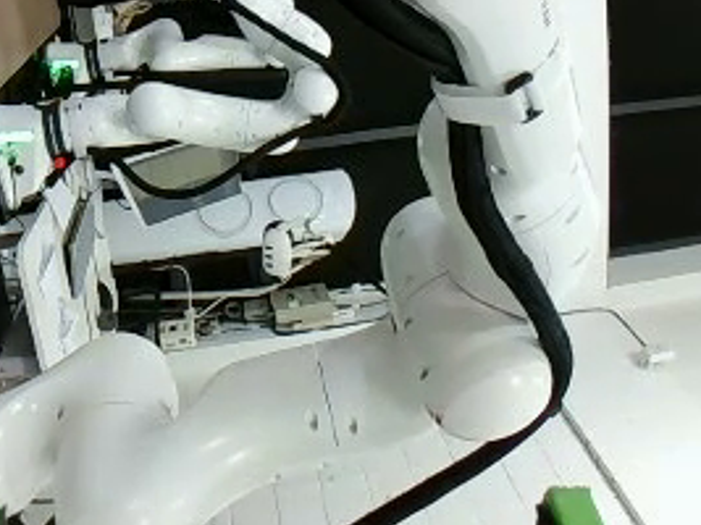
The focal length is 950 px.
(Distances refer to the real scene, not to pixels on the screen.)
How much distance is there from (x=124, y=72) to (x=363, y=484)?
1997mm

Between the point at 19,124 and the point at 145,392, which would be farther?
the point at 19,124

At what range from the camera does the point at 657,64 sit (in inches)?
199.45

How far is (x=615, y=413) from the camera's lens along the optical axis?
435.0 centimetres

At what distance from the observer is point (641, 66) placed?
5.056m

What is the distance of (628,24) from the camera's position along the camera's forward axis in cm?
494.9

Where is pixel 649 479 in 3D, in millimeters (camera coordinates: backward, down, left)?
(-3900, 928, -1297)

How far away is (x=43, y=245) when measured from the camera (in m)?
1.966

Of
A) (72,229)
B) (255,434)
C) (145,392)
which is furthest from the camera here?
(72,229)

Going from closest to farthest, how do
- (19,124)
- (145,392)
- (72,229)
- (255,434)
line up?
(255,434) → (145,392) → (19,124) → (72,229)

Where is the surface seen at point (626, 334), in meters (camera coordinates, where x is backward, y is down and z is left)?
(-4.936, 0.384, -1.475)

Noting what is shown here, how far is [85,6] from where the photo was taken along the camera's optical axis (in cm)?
288.1

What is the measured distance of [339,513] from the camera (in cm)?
368.9

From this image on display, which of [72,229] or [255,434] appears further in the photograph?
[72,229]

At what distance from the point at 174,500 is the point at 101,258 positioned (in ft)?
6.778

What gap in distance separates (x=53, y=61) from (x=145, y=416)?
78.23 inches

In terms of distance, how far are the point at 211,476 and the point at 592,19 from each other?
4.444 m

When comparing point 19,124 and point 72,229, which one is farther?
point 72,229

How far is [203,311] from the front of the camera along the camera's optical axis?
16.926ft

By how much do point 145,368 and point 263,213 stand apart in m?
2.141

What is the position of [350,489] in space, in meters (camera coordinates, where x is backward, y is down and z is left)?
(-3.820, 0.928, -0.007)

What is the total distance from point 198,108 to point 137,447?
1.217m

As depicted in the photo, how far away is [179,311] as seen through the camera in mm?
4992
